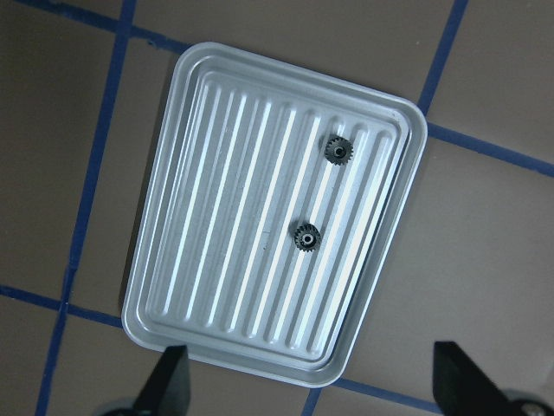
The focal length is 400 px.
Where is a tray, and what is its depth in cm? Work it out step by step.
Position in the image: (223, 282)
Endpoints: (228, 368), (309, 70)
Size in the image = sqrt((309 - 228)**2 + (368 - 70)**2) = 309 px
Physical size ~ 26.3 cm
Depth = focal length * physical size / size in the image = 400 * 26.3 / 309 = 34.0 cm
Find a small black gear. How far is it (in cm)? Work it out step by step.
Position in the image: (339, 149)
Endpoints: (334, 164), (343, 137)
Size in the image = sqrt((343 - 334)**2 + (164 - 137)**2) = 28 px
Physical size ~ 2.1 cm
Depth = focal length * physical size / size in the image = 400 * 2.1 / 28 = 30.0 cm
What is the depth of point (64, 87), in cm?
31.4
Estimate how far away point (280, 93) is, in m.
0.316
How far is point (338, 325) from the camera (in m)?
0.359
